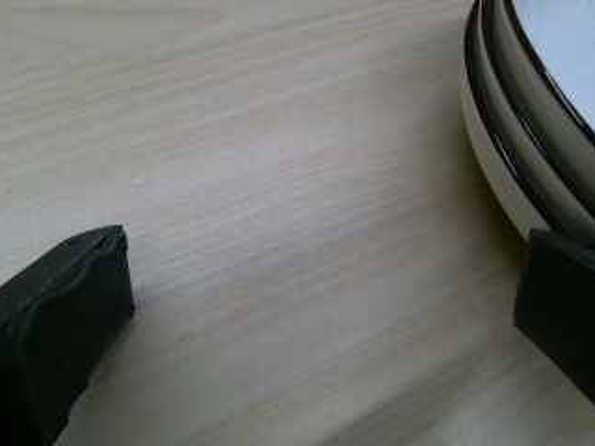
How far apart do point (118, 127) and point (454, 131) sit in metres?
0.115

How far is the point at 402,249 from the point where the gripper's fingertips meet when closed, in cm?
2.5

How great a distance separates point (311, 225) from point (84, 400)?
7.1cm

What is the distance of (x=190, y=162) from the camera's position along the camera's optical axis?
121 mm

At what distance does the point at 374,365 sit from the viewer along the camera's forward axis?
0.101 meters

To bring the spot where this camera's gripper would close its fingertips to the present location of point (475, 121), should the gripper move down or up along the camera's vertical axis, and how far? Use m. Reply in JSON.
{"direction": "up", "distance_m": 0.034}

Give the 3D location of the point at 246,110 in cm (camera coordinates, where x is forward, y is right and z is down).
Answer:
(13.6, -1.7, -3.8)

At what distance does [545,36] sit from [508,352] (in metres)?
0.111

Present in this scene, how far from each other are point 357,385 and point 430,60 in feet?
0.433

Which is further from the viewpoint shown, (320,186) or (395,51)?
(395,51)

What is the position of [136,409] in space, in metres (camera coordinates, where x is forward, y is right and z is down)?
(0.087, -0.035, 0.041)

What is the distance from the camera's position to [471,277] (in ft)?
0.389

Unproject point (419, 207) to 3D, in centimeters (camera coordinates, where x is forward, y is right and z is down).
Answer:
(12.8, 3.8, -0.5)

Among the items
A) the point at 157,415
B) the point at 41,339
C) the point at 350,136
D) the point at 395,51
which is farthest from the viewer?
the point at 395,51

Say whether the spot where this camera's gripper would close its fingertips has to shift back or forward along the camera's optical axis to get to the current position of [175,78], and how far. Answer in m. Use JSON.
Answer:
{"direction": "forward", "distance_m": 0.024}

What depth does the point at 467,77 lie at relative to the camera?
9.7 centimetres

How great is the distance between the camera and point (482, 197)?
0.135m

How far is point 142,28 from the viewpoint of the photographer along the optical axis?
147mm

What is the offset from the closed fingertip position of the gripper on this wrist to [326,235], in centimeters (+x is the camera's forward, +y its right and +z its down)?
(0.4, 0.2, -0.4)

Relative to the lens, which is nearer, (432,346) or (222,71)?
(432,346)

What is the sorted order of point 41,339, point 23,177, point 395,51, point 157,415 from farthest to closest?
point 395,51
point 23,177
point 157,415
point 41,339

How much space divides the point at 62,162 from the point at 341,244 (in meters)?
0.084

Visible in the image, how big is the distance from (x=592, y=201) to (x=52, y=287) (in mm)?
95

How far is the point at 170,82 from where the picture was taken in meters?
0.136

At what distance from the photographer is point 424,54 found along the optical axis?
167mm

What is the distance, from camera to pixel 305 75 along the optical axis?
14.9 cm

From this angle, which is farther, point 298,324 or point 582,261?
point 298,324
